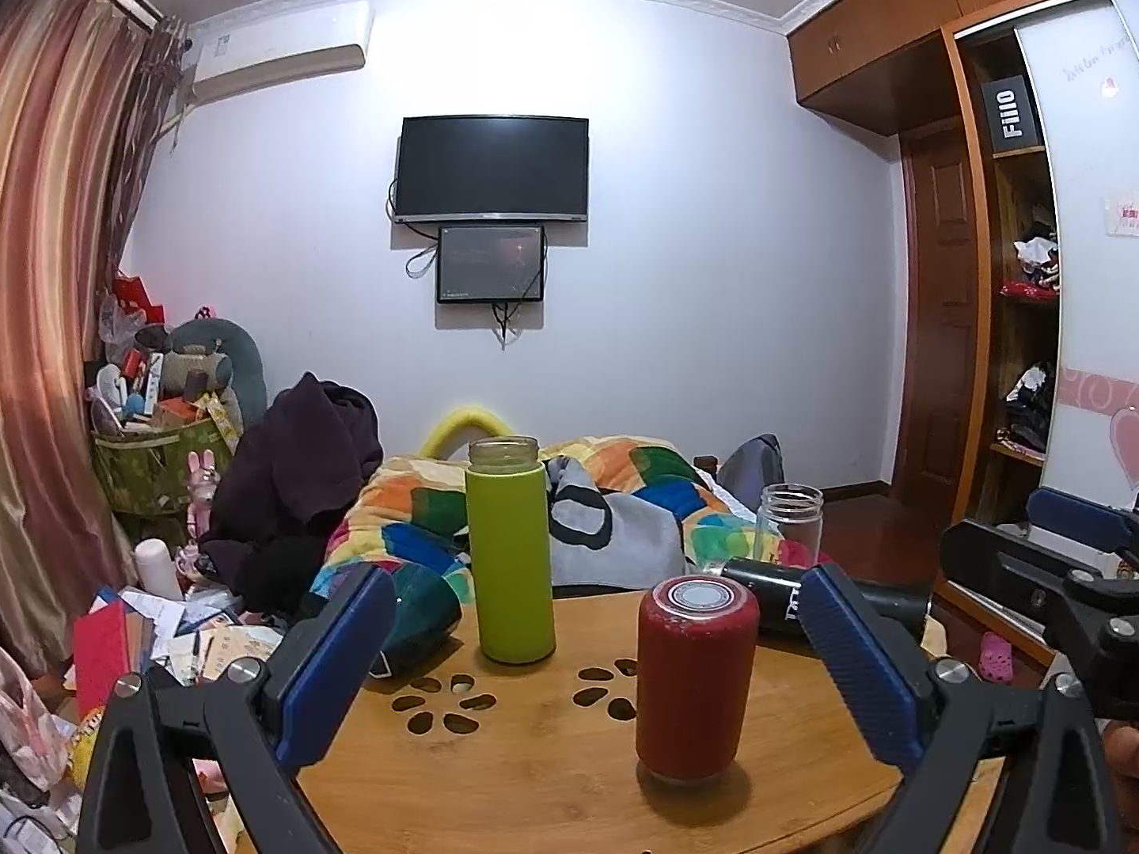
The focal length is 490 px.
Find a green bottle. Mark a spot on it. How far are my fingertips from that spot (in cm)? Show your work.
Where the fingertips would meet: at (598, 555), depth ≈ 13.1 cm
Green bottle: at (512, 551), depth ≈ 34.6 cm
Forward = object depth - fingertip depth = 34.6 - 13.1 = 21.5 cm
Right of the fingertips ≈ -6.3 cm
Down from the fingertips ≈ 5.5 cm
Distance = √(forward² + right² + down²) = √(21.5² + (-6.3)² + 5.5²) = 23.1 cm
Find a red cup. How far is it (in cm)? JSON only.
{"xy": [696, 685], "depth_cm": 20.1}
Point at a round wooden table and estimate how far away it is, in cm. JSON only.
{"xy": [534, 810], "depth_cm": 20.8}
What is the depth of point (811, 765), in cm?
22.8
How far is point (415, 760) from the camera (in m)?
0.24
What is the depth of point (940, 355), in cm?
197.4
